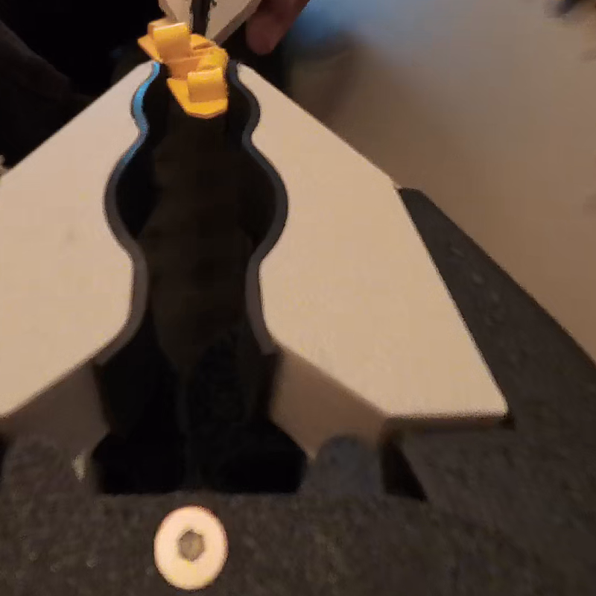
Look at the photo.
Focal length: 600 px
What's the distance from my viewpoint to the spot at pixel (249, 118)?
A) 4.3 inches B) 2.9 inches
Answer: A
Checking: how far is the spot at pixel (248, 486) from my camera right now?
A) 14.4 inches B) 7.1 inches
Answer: B
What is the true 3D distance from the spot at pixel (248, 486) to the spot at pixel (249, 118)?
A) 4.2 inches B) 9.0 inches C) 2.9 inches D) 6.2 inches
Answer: A
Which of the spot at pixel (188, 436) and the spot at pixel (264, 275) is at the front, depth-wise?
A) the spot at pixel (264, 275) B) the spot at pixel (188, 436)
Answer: A
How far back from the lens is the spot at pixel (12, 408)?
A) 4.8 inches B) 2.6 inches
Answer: B
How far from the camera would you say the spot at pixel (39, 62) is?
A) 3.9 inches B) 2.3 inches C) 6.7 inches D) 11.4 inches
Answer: D
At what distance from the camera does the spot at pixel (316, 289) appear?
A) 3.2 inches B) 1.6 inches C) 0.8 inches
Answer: A
